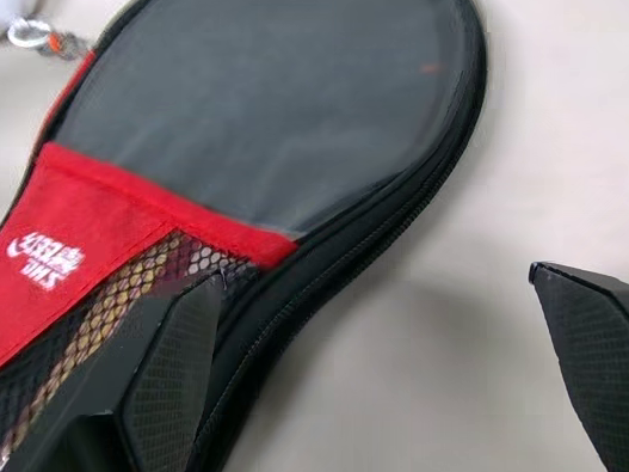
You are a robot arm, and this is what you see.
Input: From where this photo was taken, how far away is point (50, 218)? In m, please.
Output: 0.182 metres
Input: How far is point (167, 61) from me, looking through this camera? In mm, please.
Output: 220 millimetres
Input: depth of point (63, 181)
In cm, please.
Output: 19.2 centimetres
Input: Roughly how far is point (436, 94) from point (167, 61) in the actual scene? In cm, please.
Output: 12.5 centimetres
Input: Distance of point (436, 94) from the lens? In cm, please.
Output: 17.6 centimetres
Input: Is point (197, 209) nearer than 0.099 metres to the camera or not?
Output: no
